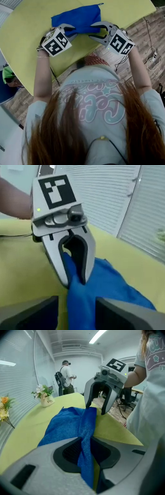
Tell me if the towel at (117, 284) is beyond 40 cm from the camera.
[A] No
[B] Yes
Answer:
[A]
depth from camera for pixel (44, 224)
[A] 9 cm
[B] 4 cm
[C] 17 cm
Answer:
[C]
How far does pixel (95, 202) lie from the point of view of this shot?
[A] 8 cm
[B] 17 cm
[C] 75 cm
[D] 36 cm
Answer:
[C]
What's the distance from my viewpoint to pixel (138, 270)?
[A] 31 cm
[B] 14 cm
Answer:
[A]
